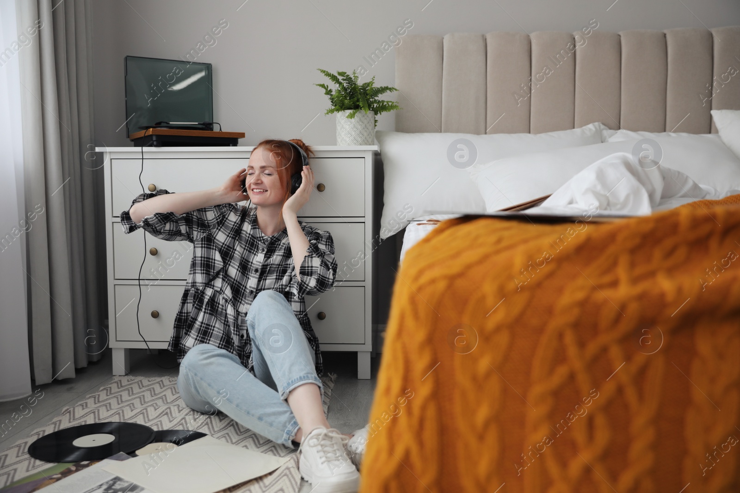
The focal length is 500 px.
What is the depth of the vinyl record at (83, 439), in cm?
118.8
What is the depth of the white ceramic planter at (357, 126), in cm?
181.0
